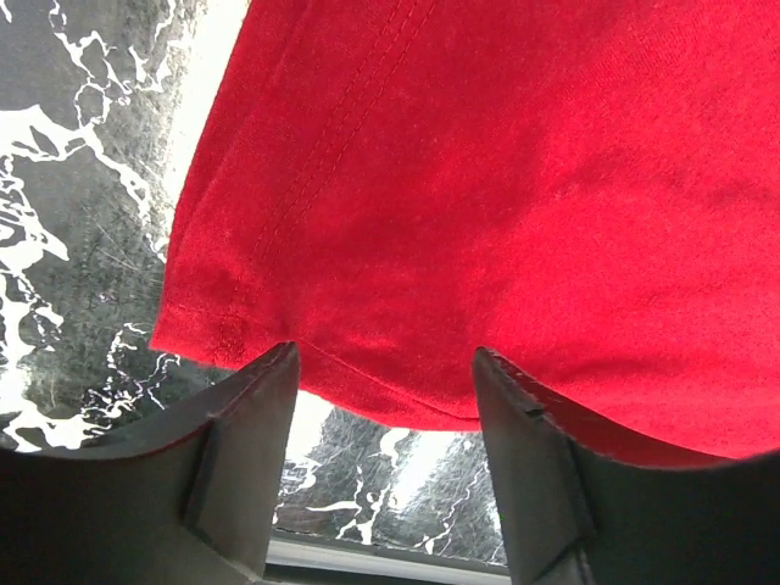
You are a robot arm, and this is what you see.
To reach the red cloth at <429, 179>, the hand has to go right.
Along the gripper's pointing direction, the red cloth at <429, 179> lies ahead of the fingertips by 2.7 cm.
